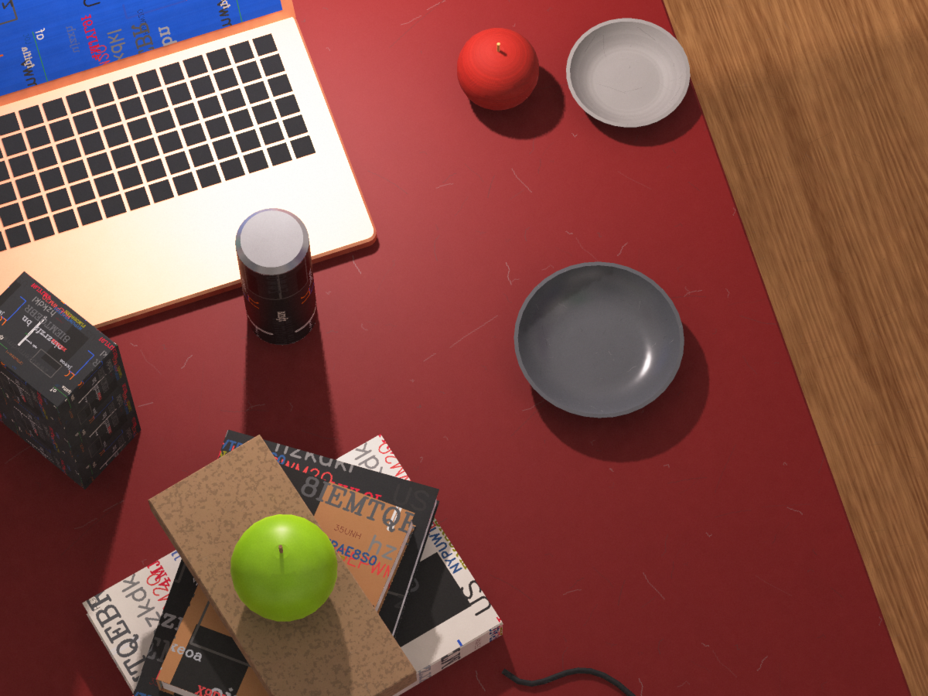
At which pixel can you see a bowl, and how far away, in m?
[598, 339], 2.189 m

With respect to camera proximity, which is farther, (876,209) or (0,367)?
(876,209)

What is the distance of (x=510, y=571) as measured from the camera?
2.121 m

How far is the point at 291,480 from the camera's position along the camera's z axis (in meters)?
2.064

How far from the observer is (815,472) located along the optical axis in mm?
2152

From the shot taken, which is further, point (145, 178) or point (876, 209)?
point (876, 209)

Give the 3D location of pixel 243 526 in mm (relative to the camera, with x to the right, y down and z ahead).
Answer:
(-153, 124, 2025)

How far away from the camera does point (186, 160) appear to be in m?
2.239

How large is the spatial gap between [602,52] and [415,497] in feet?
1.371

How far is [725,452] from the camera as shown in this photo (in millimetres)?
2158

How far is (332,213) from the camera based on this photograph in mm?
2222

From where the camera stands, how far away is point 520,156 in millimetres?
2255

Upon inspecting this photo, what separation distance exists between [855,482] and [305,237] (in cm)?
107.9

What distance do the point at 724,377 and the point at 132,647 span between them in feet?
1.588

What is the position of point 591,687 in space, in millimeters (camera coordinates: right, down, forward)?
(91, 243, 2086)

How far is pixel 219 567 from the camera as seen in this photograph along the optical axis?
2.014 metres

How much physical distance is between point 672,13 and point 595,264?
1084 mm

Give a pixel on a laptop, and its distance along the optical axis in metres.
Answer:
(160, 148), 2.244 metres

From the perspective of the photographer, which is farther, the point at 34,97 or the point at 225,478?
the point at 34,97
